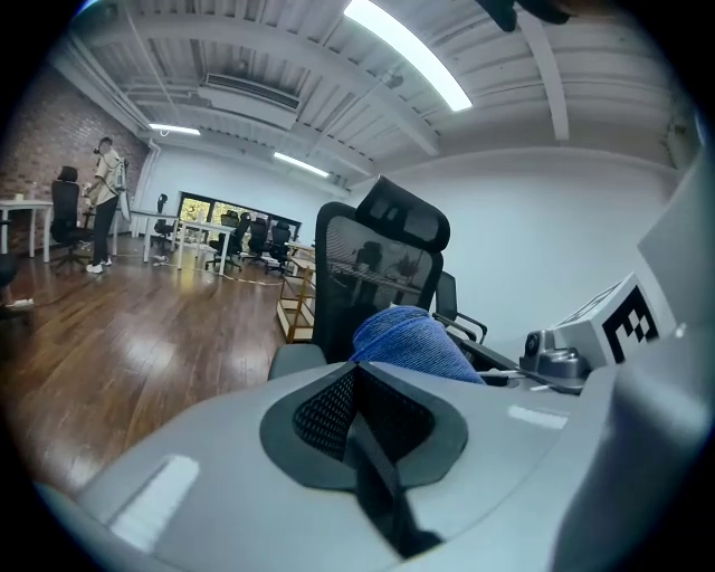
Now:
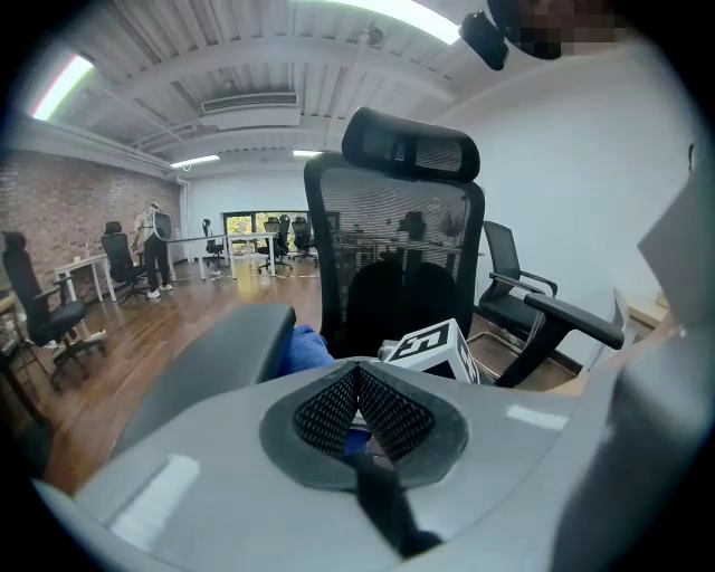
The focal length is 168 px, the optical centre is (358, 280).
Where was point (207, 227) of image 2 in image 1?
[162, 203]
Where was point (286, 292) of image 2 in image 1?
[232, 296]
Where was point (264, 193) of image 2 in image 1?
[230, 184]
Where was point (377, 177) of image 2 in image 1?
[372, 233]
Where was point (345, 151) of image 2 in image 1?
[358, 210]
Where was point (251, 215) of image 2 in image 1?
[211, 202]
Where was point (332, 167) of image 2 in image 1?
[339, 215]
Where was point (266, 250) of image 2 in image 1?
[217, 245]
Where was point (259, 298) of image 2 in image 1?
[204, 299]
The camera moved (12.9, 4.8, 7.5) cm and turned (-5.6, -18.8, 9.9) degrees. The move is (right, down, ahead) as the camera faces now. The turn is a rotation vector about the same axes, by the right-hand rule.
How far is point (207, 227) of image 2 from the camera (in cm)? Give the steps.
In image 1: (162, 203)
Lens distortion: too large to triangulate
Depth by eye ≈ 308.1 cm
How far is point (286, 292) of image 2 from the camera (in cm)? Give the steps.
In image 1: (232, 296)
Lens distortion: too large to triangulate
Depth by eye ≈ 215.6 cm
